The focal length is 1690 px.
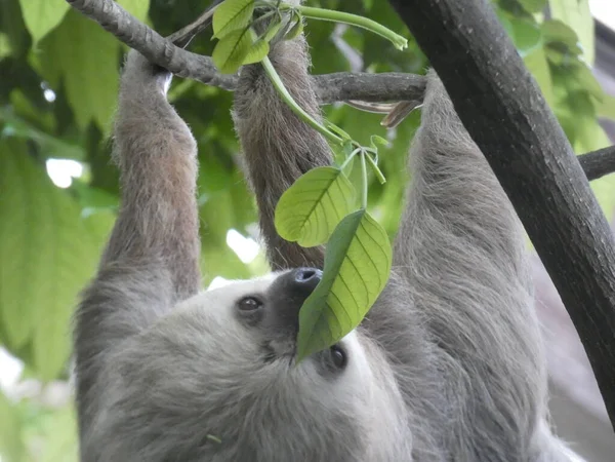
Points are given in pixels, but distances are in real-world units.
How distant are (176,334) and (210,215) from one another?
8.19ft

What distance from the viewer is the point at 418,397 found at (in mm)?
5113

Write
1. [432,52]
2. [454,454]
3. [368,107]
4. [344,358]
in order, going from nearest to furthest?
[432,52]
[344,358]
[454,454]
[368,107]

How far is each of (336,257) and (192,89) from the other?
13.0 ft

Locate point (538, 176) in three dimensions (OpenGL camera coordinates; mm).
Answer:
(427, 101, -3133)

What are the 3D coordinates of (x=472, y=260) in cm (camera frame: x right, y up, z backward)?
(54, -10, -553)

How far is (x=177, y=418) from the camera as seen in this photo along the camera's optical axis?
161 inches

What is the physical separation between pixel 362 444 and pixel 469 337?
130cm

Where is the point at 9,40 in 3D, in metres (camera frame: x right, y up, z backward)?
(-1.08, 0.69, -6.16)

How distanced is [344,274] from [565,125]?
3531 millimetres

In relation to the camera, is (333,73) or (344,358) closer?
(344,358)

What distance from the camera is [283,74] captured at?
5.63m

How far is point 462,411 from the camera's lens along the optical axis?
517cm

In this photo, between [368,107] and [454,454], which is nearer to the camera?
[454,454]

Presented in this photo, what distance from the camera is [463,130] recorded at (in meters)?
5.85

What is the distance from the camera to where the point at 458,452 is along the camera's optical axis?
5.04 metres

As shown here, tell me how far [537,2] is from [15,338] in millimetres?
2206

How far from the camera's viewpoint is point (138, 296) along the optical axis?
532 centimetres

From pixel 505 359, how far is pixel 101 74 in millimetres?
1658

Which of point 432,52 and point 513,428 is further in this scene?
point 513,428

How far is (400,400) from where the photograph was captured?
4.82m

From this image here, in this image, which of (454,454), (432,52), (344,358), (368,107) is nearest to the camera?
(432,52)

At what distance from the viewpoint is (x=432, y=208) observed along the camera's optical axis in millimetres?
5773
